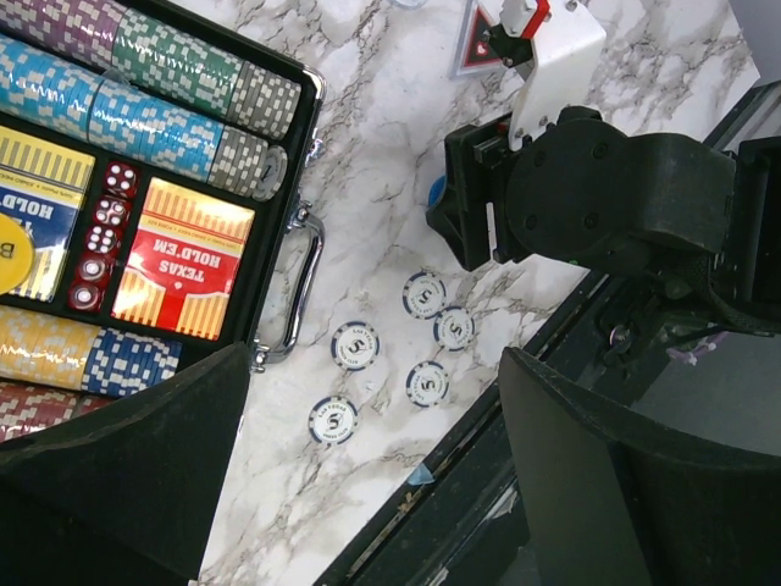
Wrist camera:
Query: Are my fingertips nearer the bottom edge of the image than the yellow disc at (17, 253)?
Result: yes
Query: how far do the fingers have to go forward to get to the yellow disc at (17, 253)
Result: 111 mm
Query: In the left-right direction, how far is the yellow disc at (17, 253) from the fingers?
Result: 207 mm left
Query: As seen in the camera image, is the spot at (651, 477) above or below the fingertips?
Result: below
